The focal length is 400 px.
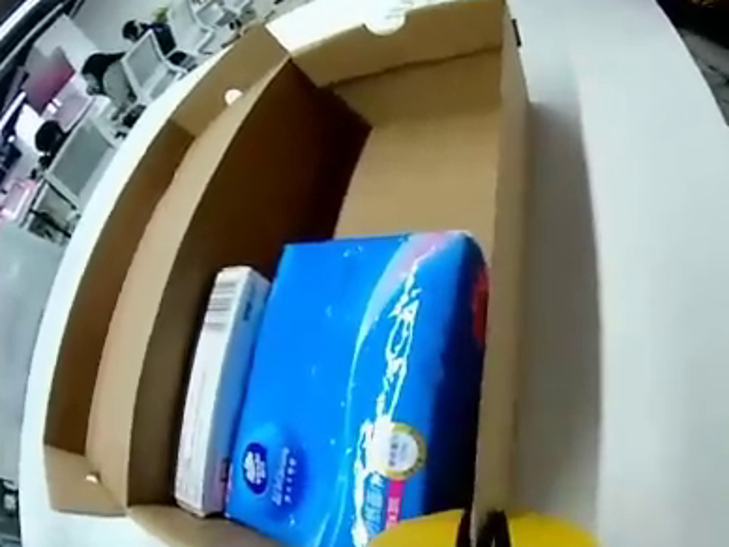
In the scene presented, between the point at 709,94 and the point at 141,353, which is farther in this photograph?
the point at 709,94

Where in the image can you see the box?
[493,165]

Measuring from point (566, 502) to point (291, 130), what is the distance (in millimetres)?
275

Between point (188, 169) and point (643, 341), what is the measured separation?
0.33 meters

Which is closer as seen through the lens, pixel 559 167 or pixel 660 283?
pixel 660 283

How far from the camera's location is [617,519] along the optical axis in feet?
0.40

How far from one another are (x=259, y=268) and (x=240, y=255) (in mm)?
16

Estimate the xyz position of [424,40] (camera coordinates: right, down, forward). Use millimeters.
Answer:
(28, -154, 226)

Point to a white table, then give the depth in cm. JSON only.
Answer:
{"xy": [653, 317], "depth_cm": 15.5}

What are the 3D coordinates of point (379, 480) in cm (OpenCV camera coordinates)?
(0.2, 6.9, 12.1)

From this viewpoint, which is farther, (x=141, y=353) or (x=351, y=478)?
(x=141, y=353)

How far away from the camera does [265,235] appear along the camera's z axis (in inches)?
9.44

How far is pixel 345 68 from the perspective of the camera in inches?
10.16

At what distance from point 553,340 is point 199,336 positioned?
18.1 centimetres

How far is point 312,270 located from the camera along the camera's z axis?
0.18m

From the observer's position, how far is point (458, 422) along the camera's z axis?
5.18 inches

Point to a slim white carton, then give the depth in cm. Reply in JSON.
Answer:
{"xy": [222, 383], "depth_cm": 17.1}

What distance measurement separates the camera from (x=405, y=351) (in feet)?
0.46

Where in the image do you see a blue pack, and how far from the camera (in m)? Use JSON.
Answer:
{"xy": [362, 383], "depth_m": 0.140}

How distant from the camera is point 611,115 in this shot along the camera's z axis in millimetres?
223

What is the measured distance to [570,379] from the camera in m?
0.16
